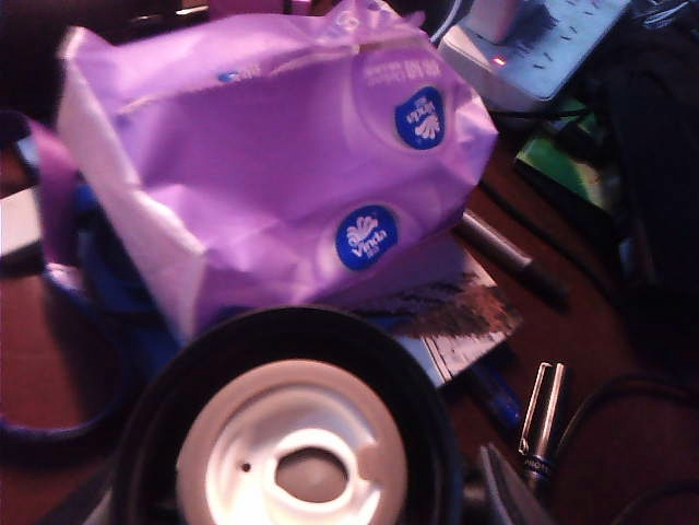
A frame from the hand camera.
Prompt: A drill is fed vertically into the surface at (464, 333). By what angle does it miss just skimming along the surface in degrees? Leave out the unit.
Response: 80

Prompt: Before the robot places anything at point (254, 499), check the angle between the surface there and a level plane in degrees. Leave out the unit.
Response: 23

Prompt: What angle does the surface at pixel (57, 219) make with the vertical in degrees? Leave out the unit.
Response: 38

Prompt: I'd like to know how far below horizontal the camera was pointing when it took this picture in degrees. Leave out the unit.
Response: 59

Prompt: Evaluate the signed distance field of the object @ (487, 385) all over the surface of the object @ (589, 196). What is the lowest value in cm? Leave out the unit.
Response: 10.2

